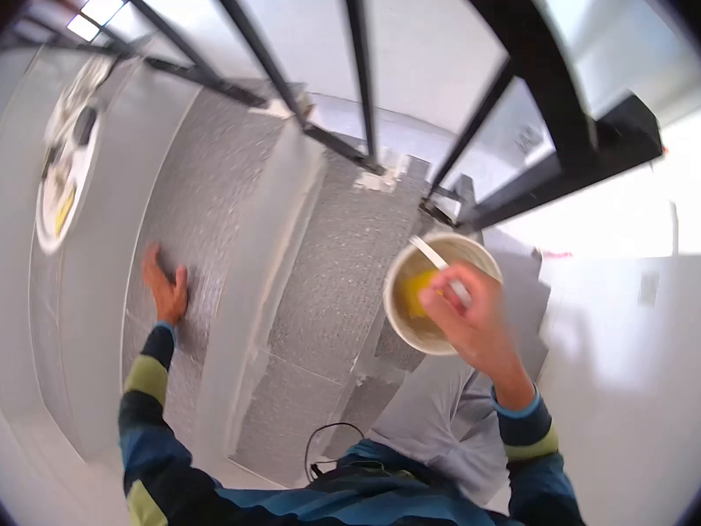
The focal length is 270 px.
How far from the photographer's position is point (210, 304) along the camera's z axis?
454mm

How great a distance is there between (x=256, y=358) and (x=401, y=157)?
642 millimetres

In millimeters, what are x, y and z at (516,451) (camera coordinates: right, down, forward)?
(234, 257, 251)

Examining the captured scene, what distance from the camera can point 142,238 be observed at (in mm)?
470

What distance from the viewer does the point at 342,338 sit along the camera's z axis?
63.8 cm

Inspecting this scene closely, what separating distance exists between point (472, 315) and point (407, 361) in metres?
0.673

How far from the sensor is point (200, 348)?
0.457m

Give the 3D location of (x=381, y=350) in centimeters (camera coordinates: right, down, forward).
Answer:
(10.2, 27.9, 83.0)

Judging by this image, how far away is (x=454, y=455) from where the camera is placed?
447 mm

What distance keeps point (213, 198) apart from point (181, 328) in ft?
0.882

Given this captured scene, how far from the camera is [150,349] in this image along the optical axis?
383mm

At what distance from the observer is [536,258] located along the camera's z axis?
174.7 cm

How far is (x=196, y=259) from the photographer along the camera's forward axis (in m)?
0.456

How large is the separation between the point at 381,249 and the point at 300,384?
0.407 meters

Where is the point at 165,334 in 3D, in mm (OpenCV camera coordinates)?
(-339, 127, 396)

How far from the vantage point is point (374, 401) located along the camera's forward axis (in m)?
0.835

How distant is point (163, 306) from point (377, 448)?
523mm

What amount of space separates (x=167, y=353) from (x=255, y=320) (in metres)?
0.275
